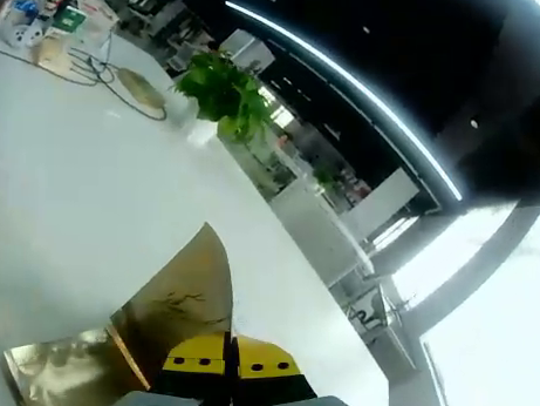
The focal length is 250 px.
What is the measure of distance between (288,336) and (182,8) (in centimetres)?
676.8

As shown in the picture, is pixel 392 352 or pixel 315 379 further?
pixel 392 352

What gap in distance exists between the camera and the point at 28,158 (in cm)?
22.2

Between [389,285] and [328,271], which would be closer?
[328,271]

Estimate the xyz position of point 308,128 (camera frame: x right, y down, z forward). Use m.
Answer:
(0.966, -1.806, 5.858)

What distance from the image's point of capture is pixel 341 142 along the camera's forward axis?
18.168 ft

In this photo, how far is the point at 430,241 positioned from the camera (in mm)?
3485

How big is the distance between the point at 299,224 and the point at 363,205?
175.84 inches

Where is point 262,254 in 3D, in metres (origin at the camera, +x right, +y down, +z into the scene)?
(-0.018, 0.139, 0.670)

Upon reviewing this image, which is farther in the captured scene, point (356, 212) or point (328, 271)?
point (356, 212)

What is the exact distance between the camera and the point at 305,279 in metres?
0.80

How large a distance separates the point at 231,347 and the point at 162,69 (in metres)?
1.70

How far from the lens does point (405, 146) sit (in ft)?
14.25

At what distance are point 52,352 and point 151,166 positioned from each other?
45.7 cm

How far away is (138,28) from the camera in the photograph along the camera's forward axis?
437.6cm

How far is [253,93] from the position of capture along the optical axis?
0.71 meters

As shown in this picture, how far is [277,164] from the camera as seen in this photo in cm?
382.7

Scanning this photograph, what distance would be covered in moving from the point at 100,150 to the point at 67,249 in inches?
9.47

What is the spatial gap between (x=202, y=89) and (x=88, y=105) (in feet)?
1.11

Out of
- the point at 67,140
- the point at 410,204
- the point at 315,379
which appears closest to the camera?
the point at 67,140

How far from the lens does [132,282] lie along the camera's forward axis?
0.27m

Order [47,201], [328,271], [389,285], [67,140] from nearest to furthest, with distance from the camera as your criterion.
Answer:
[47,201]
[67,140]
[328,271]
[389,285]

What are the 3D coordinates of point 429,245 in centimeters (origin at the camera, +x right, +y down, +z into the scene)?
(256.5, 63.2, 335.3)
